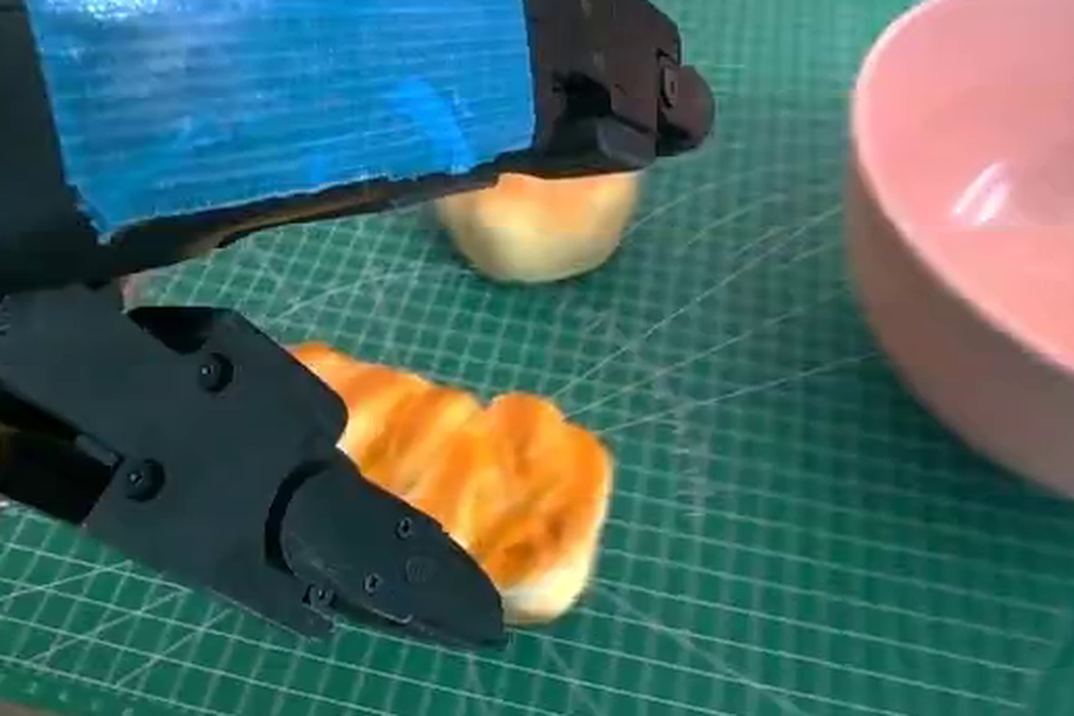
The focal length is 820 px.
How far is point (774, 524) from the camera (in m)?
0.257
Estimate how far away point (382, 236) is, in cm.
32.8
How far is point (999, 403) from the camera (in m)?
0.205
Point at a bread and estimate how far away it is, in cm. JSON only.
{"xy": [528, 230], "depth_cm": 28.8}
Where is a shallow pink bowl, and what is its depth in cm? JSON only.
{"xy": [1029, 213], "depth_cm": 31.8}
